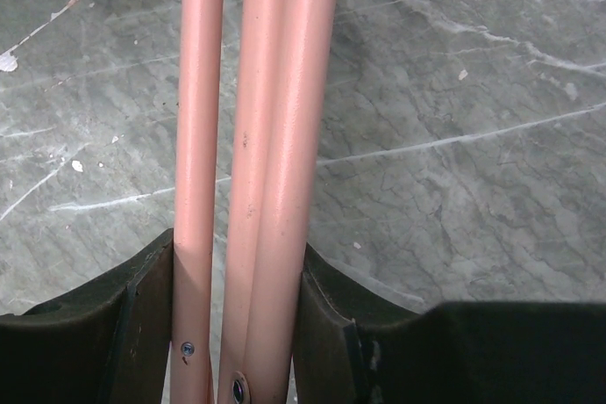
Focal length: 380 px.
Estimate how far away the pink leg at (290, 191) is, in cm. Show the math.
Real span ≈ 1.2 cm
Endpoints: (265, 188), (311, 194)
Apparent span = √((311 − 265)² + (194 − 188)²) = 46 px
Depth = focal length × real span ÷ apparent span = 380 × 1.2 ÷ 46 = 9.9 cm
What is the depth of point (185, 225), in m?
0.118
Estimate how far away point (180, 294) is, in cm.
11.7
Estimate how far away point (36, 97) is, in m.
0.233
